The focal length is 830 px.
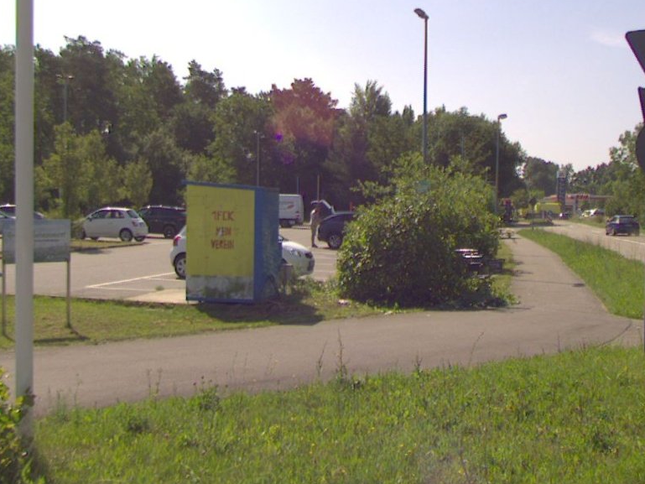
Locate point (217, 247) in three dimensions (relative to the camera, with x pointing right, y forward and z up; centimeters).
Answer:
(-189, 1494, -9)

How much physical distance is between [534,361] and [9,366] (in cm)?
564

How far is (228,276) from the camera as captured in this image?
14.9 metres

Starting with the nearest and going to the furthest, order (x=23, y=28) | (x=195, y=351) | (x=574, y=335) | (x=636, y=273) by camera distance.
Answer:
(x=23, y=28), (x=195, y=351), (x=574, y=335), (x=636, y=273)

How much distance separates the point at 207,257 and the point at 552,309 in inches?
258

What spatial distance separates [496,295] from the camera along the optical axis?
58.6 ft

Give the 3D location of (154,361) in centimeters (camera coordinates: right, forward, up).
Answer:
(-188, 935, -130)

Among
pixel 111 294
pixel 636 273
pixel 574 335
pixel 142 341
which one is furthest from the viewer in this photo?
pixel 636 273

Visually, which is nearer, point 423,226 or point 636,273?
point 423,226

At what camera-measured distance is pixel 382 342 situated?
11173 millimetres

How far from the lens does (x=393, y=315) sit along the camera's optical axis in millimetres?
14511

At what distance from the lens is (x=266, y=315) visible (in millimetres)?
14003

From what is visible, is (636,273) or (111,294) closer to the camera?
(111,294)

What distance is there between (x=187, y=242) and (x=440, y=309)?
483cm

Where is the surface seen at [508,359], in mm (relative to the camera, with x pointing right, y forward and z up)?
(2010, 9051, -1221)

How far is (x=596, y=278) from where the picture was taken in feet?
70.3

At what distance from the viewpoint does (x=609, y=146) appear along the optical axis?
3094 inches

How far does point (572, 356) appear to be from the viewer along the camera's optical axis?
9259mm

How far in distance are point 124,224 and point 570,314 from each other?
26.1 m

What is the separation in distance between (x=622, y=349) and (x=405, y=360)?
2.47 m

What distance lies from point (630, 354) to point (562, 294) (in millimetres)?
9954

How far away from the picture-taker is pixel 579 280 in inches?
877

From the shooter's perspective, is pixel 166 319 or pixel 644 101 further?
pixel 166 319
